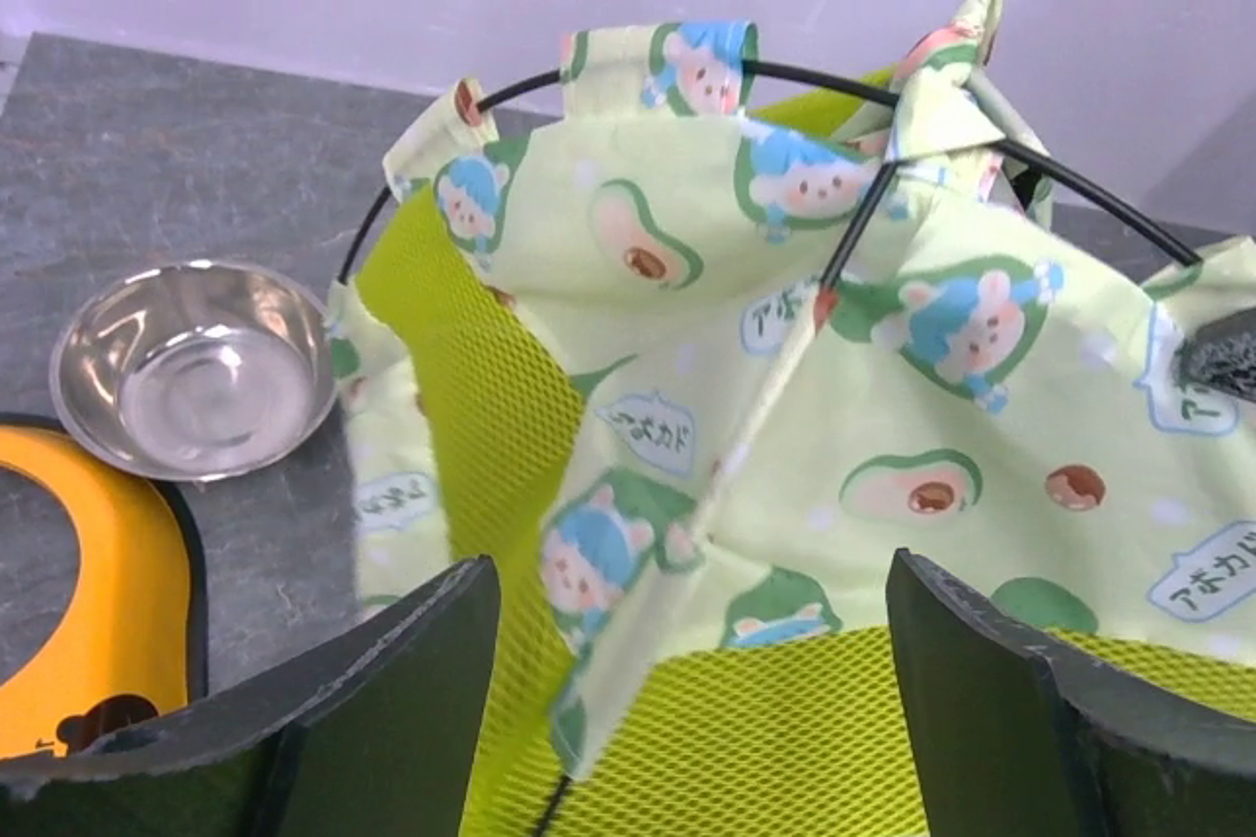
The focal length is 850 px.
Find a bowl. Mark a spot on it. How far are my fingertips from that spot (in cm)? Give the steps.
Where the fingertips would meet: pixel (694, 576), depth ≈ 14.9 cm
Bowl: pixel (188, 379), depth ≈ 47.5 cm
Forward = object depth - fingertip depth = 47.5 - 14.9 = 32.6 cm
Right of the fingertips ≈ -29.2 cm
Down from the fingertips ≈ -7.0 cm
Total distance = sqrt(forward^2 + right^2 + down^2) = sqrt(32.6^2 + (-29.2)^2 + (-7.0)^2) = 44.3 cm
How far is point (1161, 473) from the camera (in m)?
0.226
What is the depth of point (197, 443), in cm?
46.0
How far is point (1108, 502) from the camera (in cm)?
23.6
